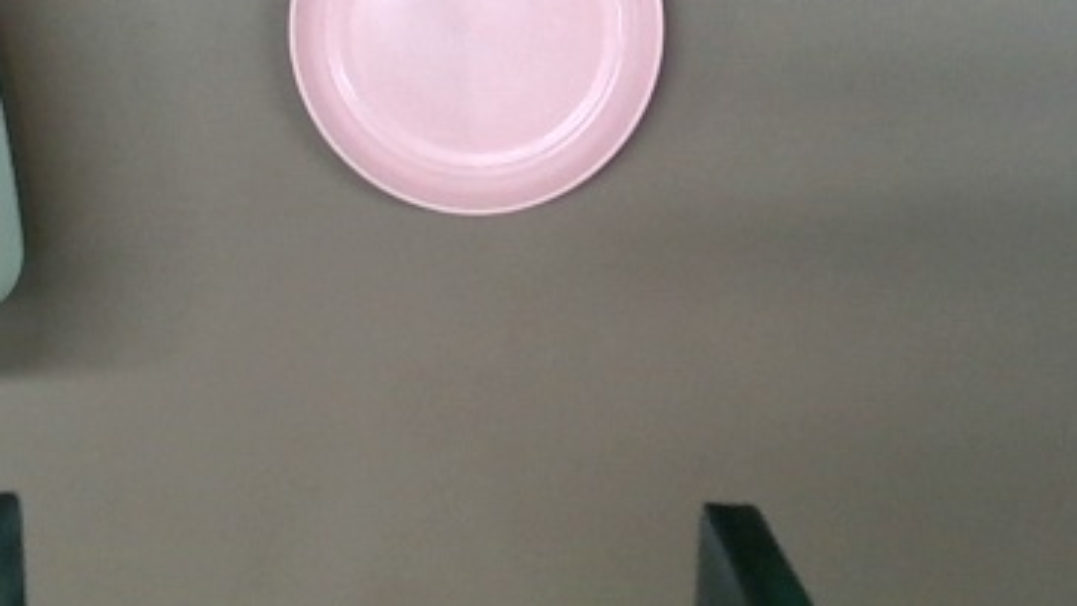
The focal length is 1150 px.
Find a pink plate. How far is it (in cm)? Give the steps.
Position in the image: (474, 19)
Endpoints: (291, 29), (661, 29)
Span in pixels = 661 − 291 = 370 px
Actual span ≈ 19.8 cm
Depth = focal length × actual span ÷ span in pixels = 1150 × 19.8 ÷ 370 = 61.5 cm
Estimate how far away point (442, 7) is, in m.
0.629
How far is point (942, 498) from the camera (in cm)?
66.9
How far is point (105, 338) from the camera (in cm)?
68.1
